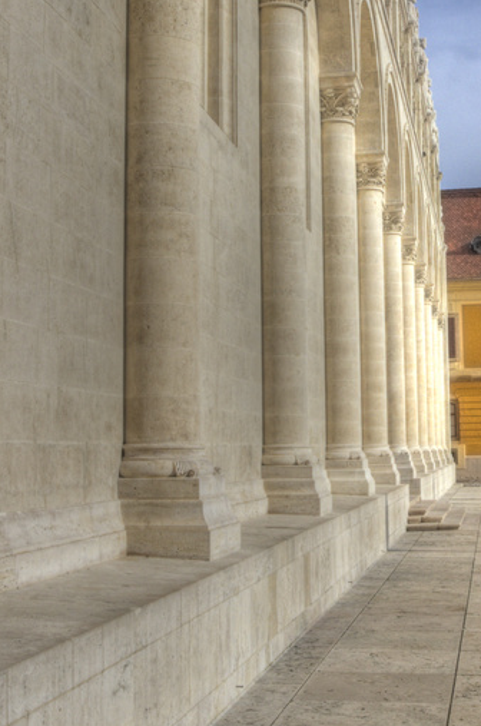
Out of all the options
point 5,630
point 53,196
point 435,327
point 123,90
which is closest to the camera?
point 5,630

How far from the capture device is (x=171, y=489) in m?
8.55

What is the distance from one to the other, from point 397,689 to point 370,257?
15035 millimetres

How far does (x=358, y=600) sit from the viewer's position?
12.5m

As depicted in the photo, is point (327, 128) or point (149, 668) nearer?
point (149, 668)

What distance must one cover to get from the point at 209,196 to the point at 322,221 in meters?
7.23

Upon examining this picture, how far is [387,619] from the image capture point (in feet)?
36.3

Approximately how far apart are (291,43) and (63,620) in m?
10.3

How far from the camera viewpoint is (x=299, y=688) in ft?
26.5

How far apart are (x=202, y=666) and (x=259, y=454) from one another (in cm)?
683

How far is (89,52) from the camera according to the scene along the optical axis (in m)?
8.19

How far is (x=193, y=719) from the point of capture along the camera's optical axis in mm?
6730

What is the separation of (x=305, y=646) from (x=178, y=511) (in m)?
2.00

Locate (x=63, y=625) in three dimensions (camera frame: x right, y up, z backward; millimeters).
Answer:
(-750, -1107, -5274)

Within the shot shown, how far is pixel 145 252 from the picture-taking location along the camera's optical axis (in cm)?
882

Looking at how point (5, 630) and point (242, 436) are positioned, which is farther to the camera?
point (242, 436)

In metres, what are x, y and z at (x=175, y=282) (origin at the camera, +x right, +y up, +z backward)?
(-0.48, 0.59, -8.85)

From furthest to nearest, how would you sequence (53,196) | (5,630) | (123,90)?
1. (123,90)
2. (53,196)
3. (5,630)

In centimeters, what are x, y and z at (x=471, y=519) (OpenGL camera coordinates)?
(480, -322, -2537)

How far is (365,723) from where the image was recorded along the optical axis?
700cm

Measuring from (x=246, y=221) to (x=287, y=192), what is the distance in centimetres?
101

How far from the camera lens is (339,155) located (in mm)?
18705

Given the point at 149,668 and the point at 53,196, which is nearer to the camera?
the point at 149,668
